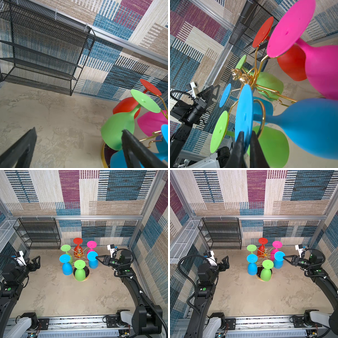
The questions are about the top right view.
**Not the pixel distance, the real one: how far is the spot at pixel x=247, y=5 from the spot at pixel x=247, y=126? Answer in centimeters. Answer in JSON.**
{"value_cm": 56.8}

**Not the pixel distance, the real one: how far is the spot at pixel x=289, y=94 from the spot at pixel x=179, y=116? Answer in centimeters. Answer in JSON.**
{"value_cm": 53.9}

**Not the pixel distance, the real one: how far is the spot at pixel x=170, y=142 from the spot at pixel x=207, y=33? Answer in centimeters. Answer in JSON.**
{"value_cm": 71.1}

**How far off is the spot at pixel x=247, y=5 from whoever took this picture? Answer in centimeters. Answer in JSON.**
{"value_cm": 47.8}

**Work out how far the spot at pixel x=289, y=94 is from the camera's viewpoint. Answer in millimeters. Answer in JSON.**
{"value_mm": 502}

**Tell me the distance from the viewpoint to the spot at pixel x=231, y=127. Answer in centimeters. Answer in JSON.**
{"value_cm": 87.6}

